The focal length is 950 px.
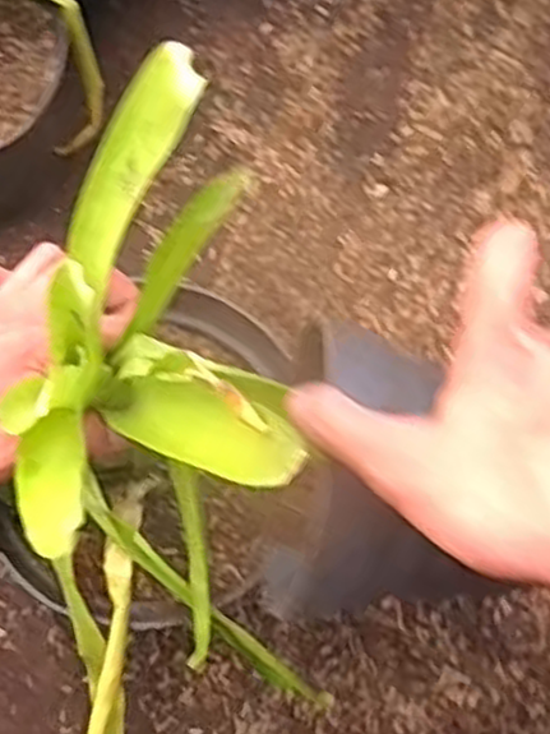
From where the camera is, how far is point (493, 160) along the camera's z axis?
65.1 centimetres

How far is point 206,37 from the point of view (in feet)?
2.296

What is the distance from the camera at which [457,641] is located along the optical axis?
0.527 m

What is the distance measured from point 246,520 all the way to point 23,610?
0.169 m

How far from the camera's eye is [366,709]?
0.543m

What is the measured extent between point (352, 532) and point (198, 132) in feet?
1.009

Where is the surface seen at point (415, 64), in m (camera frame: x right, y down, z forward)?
(0.101, -0.221, 0.707)

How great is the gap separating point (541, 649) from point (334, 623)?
0.116m

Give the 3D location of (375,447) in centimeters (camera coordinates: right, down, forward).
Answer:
(3.1, 2.5, 30.2)

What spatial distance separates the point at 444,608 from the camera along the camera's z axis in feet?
1.745

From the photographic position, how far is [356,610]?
1.824 ft

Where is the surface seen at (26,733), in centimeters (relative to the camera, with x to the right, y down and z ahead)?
(-14.5, 21.2, 54.5)

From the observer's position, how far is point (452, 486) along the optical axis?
0.277m

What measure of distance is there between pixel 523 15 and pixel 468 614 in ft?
1.478

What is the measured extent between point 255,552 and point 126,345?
0.155 meters

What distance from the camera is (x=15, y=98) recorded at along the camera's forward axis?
55.1 cm

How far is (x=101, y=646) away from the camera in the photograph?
442 millimetres
